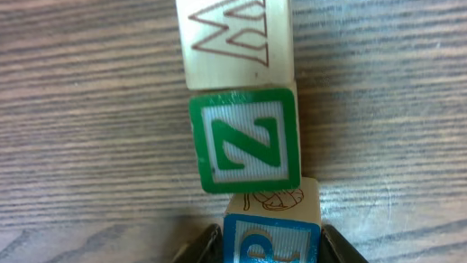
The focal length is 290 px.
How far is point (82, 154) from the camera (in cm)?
12.3
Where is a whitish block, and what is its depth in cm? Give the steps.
Position in the image: (233, 4)
Opposite edges: (179, 31), (291, 25)
Size in the image = √((291 - 179)² + (31 - 25)²) = 112 px
Real size ≈ 3.0 cm
Depth = focal length · real size / size in the image = 290 · 3.0 / 112 = 7.8 cm
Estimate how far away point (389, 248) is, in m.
0.12
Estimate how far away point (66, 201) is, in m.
0.13
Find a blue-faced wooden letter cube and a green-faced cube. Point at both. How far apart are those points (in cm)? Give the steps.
Blue-faced wooden letter cube: pixel (270, 219), depth ≈ 8.5 cm
Green-faced cube: pixel (245, 121), depth ≈ 8.2 cm
Gap across the image ≈ 2.9 cm
Depth gap = 8.5 - 8.2 = 0.3 cm
Total distance = √(gap across the image² + depth gap²) = √(2.9² + 0.3²) = 2.9 cm
